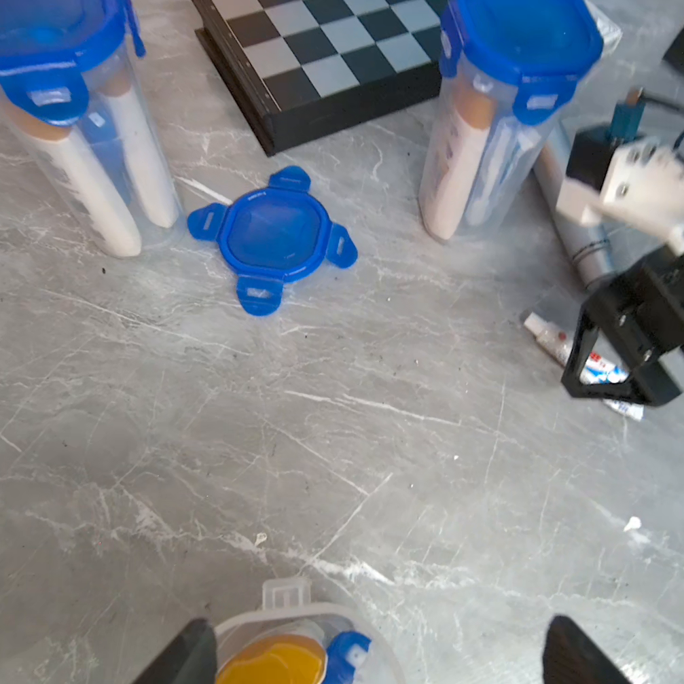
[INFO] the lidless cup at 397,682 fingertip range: 19 cm
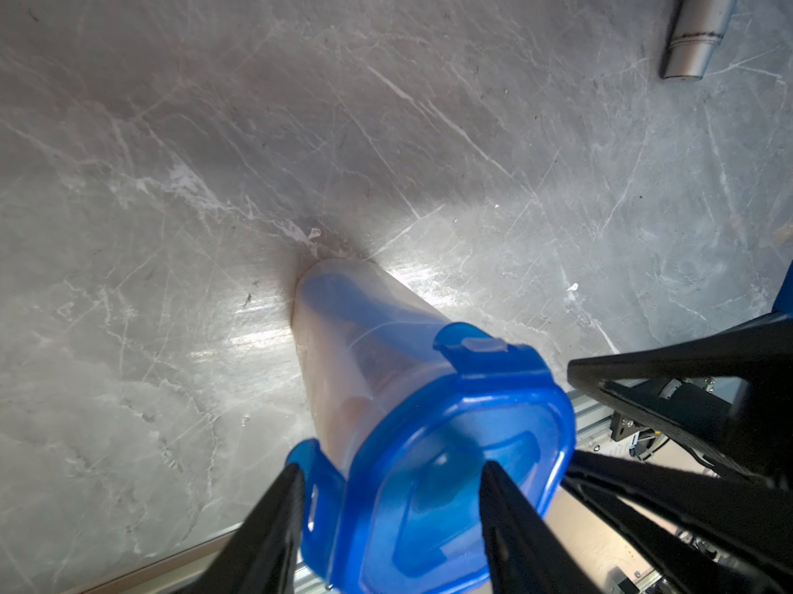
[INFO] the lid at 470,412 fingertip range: 3 cm
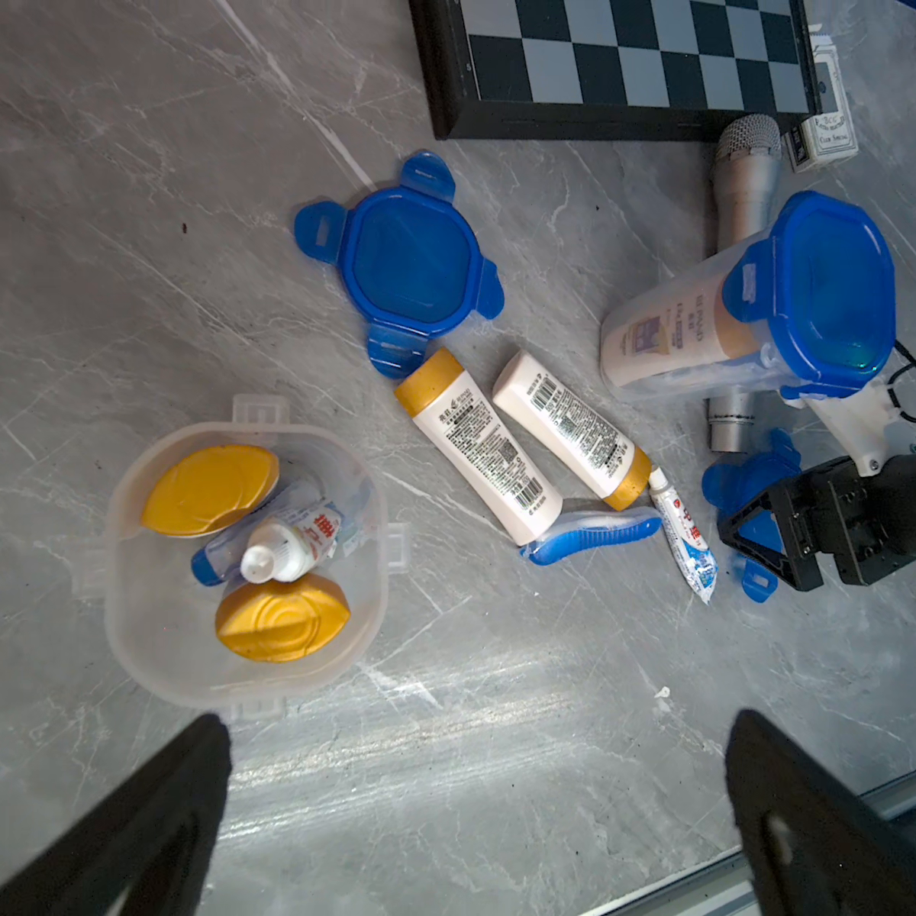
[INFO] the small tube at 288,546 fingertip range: 9 cm
